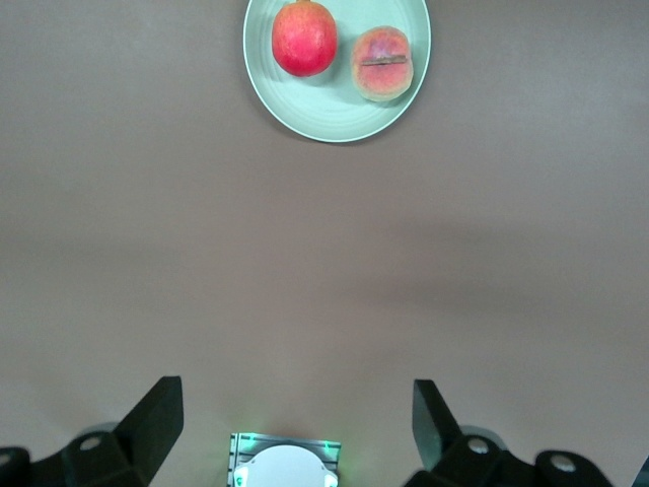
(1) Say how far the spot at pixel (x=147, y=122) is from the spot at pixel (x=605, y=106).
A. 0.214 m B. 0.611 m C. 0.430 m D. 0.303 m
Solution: B.
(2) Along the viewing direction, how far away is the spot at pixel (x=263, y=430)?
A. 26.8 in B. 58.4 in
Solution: A.
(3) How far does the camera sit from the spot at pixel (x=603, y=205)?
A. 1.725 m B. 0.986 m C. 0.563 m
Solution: C.
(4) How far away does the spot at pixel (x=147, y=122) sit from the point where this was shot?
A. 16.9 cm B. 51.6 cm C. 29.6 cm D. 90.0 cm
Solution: B.
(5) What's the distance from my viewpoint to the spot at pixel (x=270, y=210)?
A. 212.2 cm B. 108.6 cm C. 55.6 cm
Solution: C.
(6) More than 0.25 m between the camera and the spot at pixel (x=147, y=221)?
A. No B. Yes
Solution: B.
